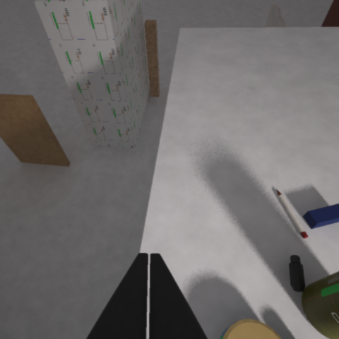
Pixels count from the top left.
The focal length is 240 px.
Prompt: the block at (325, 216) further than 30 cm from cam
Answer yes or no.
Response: yes

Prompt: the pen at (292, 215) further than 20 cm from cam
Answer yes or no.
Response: yes

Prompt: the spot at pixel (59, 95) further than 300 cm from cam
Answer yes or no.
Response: no

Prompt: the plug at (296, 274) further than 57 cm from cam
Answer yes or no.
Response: no

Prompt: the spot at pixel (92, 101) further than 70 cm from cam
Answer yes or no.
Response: yes

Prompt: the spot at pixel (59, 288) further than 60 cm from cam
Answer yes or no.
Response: yes

